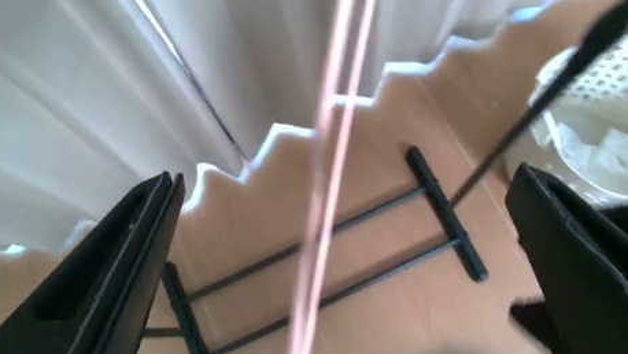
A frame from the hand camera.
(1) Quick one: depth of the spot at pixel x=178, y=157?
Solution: 116cm
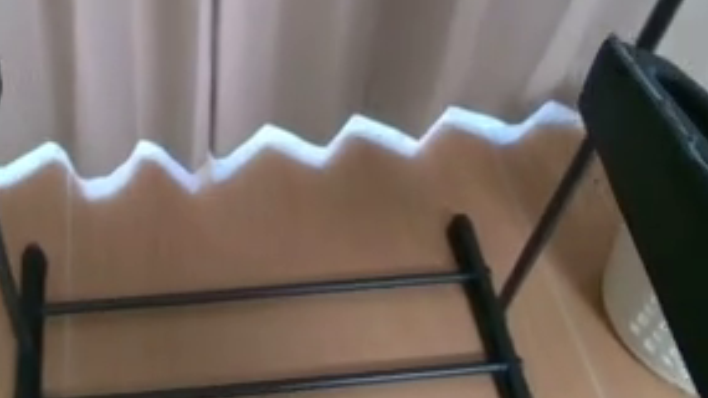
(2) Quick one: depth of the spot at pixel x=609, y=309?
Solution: 148cm
